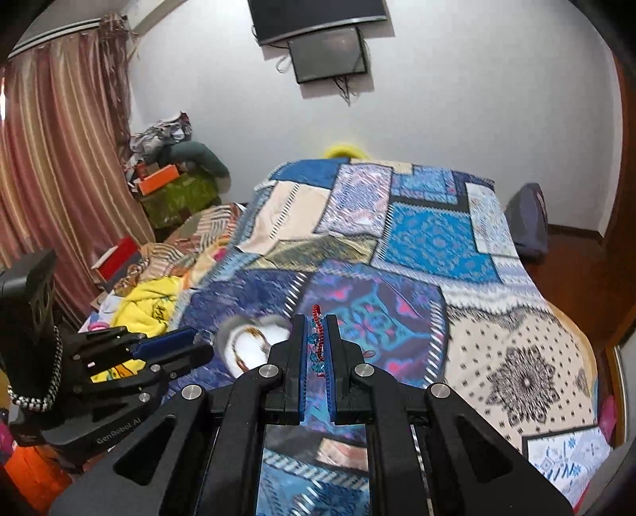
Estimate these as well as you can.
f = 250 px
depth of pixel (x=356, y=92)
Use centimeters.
109.3 centimeters
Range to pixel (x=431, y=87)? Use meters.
0.932 meters
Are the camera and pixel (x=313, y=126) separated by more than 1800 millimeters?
no
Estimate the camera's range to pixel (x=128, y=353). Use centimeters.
14.6 centimeters
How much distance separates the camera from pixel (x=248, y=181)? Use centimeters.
168.7 centimeters
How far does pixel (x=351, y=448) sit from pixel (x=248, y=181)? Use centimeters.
175.7 centimeters
